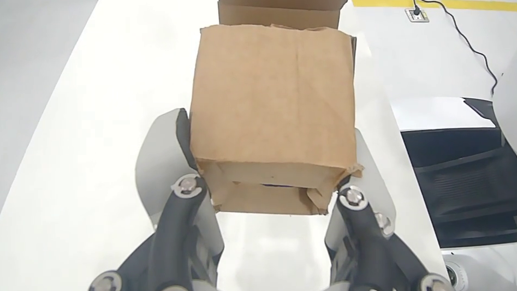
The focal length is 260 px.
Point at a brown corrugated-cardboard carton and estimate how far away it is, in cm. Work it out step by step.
Position in the image: (273, 95)
Opposite edges: (192, 98), (354, 98)
Span in the image = 354 - 192 = 162 px
True span ≈ 6.9 cm
Depth = focal length · true span / span in the image = 260 · 6.9 / 162 = 11.1 cm
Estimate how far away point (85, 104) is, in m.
0.431
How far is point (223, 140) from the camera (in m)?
0.105
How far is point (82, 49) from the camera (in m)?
0.497
